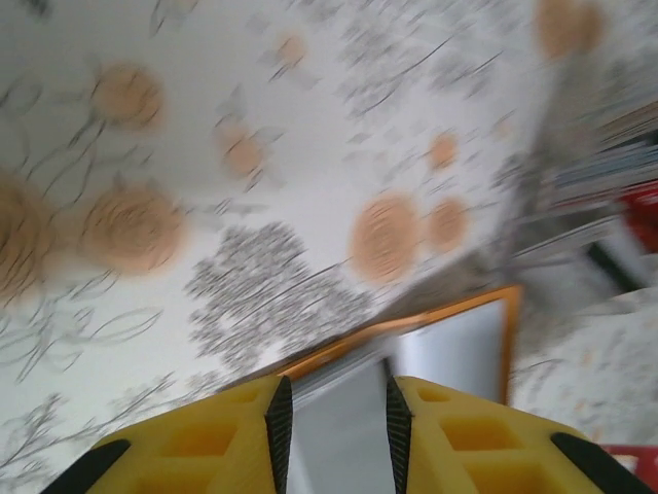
In the comparison between point (169,322) and point (421,106), the closer to the camera is point (169,322).
Point (630,320) appears at a camera distance of 38.7 cm.
Point (357,300) lies at roughly 18.1 cm from the camera.
Comparing how far point (595,136) and point (156,469) are from the camera, the farther is point (595,136).
The image puts point (525,162) at a depth of 23.8 cm.
